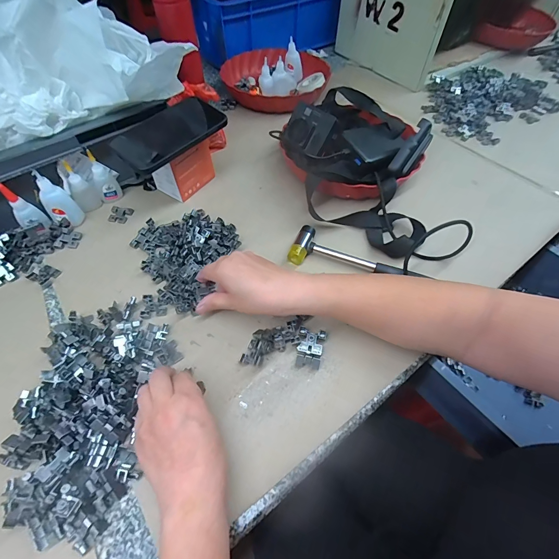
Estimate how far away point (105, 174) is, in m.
0.481
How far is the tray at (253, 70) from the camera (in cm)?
72.3
